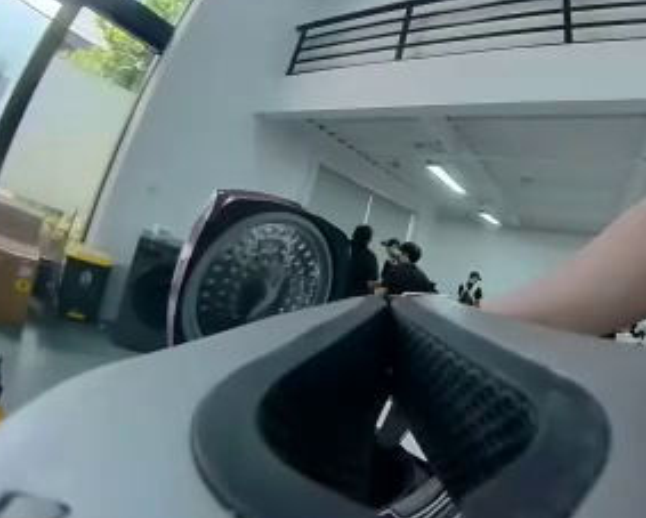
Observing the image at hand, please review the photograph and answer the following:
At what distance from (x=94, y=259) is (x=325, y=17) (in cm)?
367.8

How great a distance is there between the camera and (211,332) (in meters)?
0.469

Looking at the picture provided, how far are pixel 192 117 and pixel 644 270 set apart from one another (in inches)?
142.60

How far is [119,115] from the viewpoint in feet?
9.601

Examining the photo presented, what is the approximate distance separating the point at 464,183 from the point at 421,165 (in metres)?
0.676

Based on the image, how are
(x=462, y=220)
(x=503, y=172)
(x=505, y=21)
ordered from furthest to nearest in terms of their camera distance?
(x=462, y=220) → (x=503, y=172) → (x=505, y=21)

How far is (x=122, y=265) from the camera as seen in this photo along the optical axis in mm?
2909

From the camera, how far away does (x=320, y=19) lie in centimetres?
365.0

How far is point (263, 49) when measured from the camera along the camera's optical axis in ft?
11.330

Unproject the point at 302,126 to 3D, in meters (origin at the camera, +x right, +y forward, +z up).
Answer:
(-0.294, 4.170, 1.642)

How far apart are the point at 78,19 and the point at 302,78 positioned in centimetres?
227.1

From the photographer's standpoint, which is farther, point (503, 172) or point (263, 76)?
point (503, 172)

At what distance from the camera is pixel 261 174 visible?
393.4cm

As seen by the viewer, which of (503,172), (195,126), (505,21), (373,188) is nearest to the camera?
(505,21)

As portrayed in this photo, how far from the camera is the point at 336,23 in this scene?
3.356 m

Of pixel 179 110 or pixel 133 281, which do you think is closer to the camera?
pixel 133 281

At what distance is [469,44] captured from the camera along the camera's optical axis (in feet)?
7.824

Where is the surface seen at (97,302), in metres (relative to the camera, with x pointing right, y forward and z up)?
(-1.790, 2.721, -0.443)

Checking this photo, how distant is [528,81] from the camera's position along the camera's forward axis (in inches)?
74.00

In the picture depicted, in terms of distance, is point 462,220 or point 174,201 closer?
point 174,201

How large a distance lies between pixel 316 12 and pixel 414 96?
8.165 ft

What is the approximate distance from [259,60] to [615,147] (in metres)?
3.928

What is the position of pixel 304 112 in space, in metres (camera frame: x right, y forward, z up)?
(-0.213, 3.246, 1.430)
